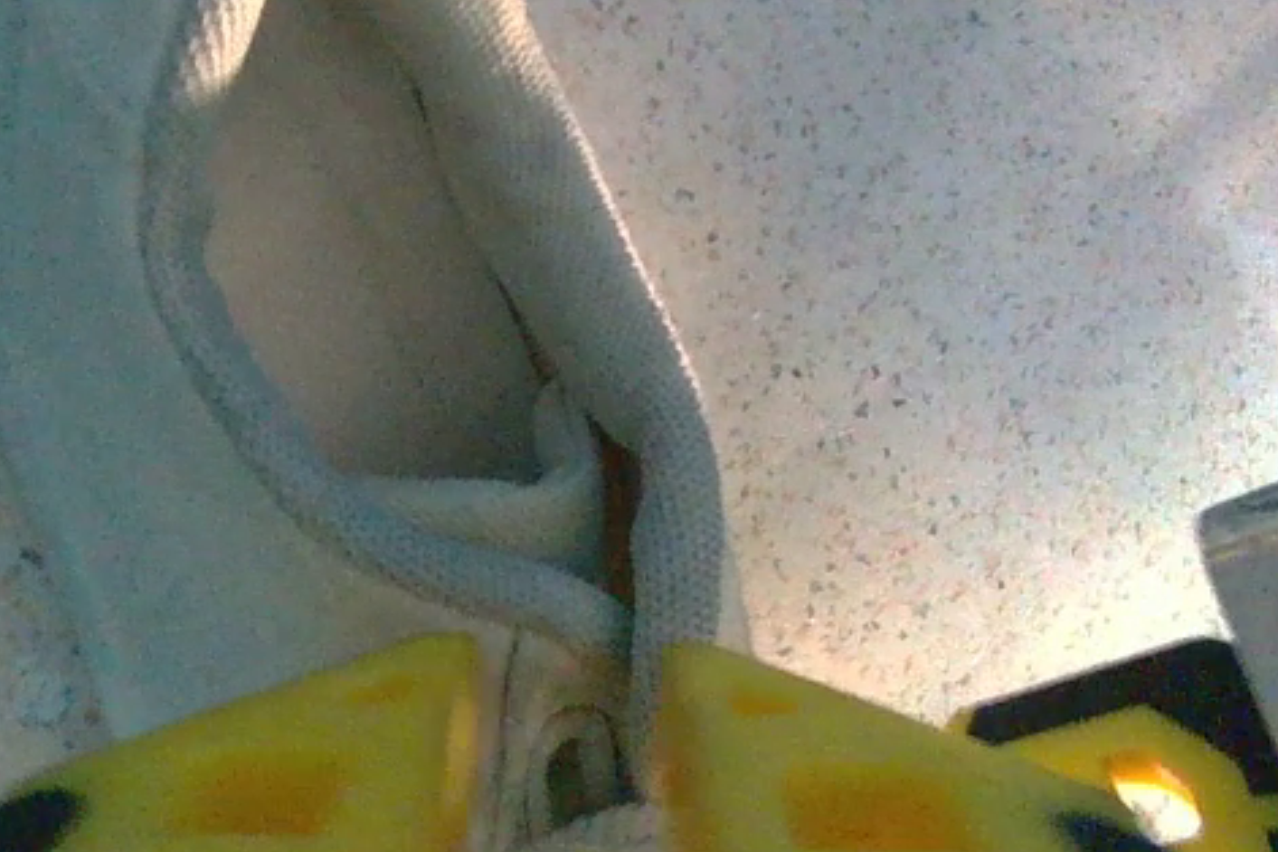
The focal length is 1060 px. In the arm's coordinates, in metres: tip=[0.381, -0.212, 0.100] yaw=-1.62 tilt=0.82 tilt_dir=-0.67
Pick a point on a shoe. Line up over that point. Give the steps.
Shoe: pixel (272, 264)
Going straight down, the gripper lands at: (525, 684)
Gap right in the picture ≈ -0.008 m
Gap up in the picture ≈ 0.053 m
Picture right, in the arm's axes = (cos(yaw), sin(yaw)) = (cos(-1.62), sin(-1.62)) = (-0.049, -0.999)
Picture up, in the arm's axes = (-sin(yaw), cos(yaw)) = (0.999, -0.049)
Move = gap right · picture right + gap up · picture up = -0.008 · (-0.049, -0.999) + 0.053 · (0.999, -0.049) = (0.053, 0.005) m
Target = tip + move = (0.381, -0.212) + (0.053, 0.005) = (0.434, -0.207) m
Distance to move = √(0.053² + 0.005²) = 0.053 m
Lined up before the move (within 0.02 m)? 0.053 ≥ 0.02, so no
